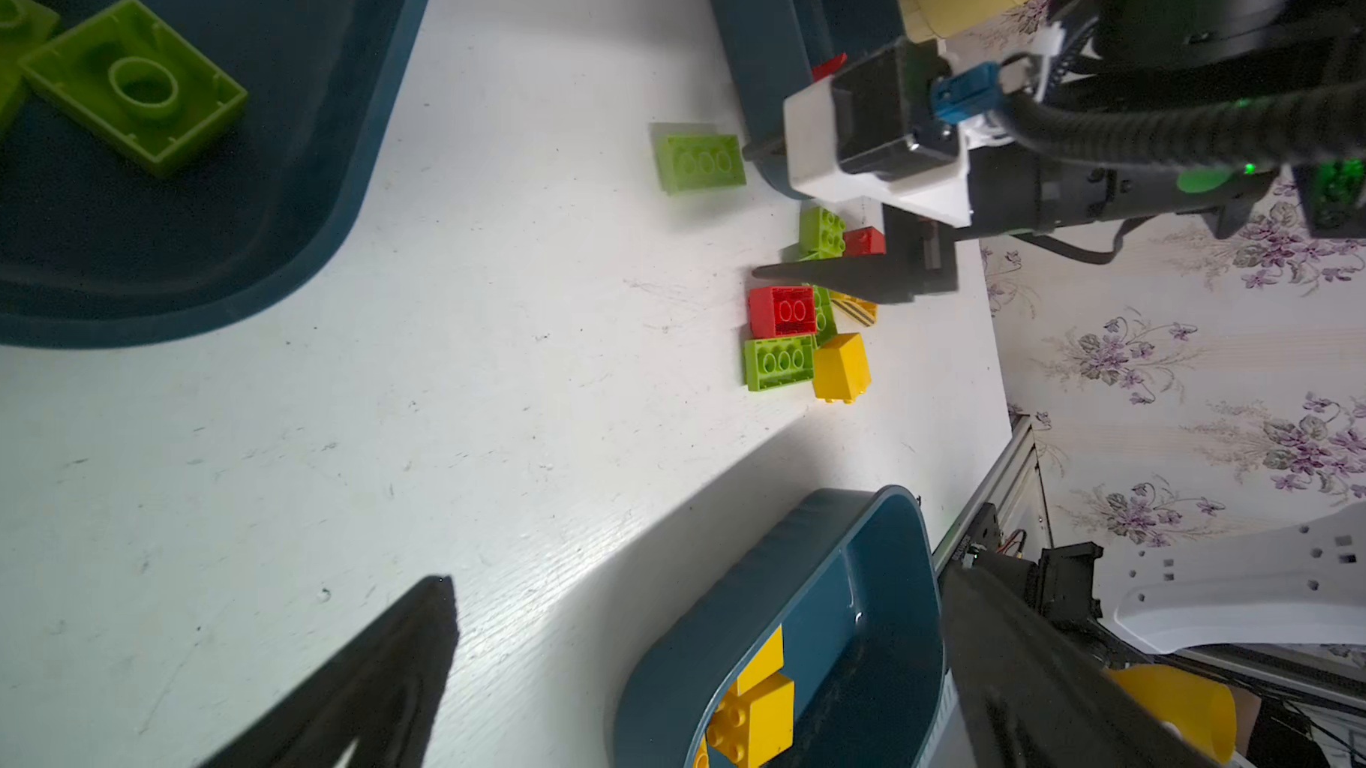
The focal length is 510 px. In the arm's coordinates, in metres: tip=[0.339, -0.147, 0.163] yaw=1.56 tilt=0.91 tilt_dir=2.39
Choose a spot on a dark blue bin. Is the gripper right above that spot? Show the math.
Dark blue bin: pixel (832, 553)
Going straight down, the gripper lands at: (452, 492)
Gap right in the picture ≈ 0.182 m
Gap up in the picture ≈ -0.044 m
Picture right, in the arm's axes = (cos(yaw), sin(yaw)) = (cos(1.56), sin(1.56)) = (0.011, 1.000)
Picture up, in the arm's axes = (-sin(yaw), cos(yaw)) = (-1.000, 0.011)
Move = gap right · picture right + gap up · picture up = 0.182 · (0.011, 1.000) + (-0.044) · (-1.000, 0.011) = (0.046, 0.182) m
Goal = tip + move = (0.339, -0.147) + (0.046, 0.182) = (0.385, 0.035) m
Length of the move = √(0.046² + 0.182²) = 0.188 m
Lined up (within 0.02 m)? 0.188 ≥ 0.02, so no
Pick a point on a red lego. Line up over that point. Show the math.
Red lego: pixel (782, 307)
Going straight down, the gripper lands at: (452, 492)
Gap right in the picture ≈ 0.200 m
Gap up in the picture ≈ 0.093 m
Picture right, in the arm's axes = (cos(yaw), sin(yaw)) = (cos(1.56), sin(1.56)) = (0.011, 1.000)
Picture up, in the arm's axes = (-sin(yaw), cos(yaw)) = (-1.000, 0.011)
Move = gap right · picture right + gap up · picture up = 0.200 · (0.011, 1.000) + 0.093 · (-1.000, 0.011) = (-0.091, 0.201) m
Goal = tip + move = (0.339, -0.147) + (-0.091, 0.201) = (0.248, 0.054) m
Length of the move = √((-0.091)² + 0.201²) = 0.221 m
Lined up already (within 0.02 m)? 0.221 ≥ 0.02, so no
